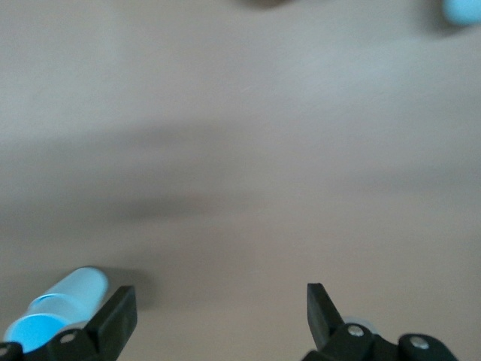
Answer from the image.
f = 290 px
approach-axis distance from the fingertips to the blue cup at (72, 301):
20.5 centimetres.
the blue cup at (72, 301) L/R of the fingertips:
Left.
